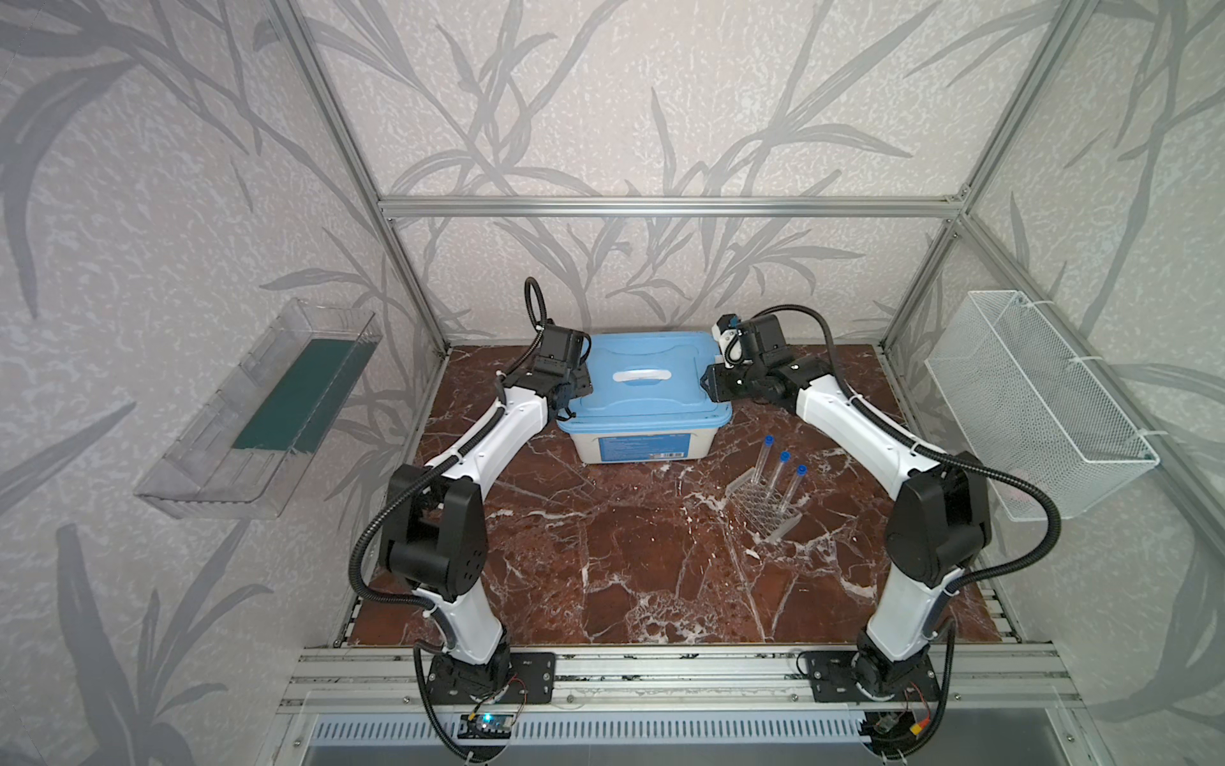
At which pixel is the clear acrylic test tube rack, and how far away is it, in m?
(768, 516), 0.907 m
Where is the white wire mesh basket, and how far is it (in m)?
(1053, 431), 0.636 m
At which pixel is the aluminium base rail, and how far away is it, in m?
(357, 680), 0.766 m
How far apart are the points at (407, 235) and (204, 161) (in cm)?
42.1
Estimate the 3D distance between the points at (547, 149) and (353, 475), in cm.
73.5
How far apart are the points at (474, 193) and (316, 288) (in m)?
0.346
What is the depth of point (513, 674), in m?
0.750
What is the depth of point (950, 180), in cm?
94.5
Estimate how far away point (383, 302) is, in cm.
102.6
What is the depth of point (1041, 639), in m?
0.810
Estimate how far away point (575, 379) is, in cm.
83.5
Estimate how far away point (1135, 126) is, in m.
0.659
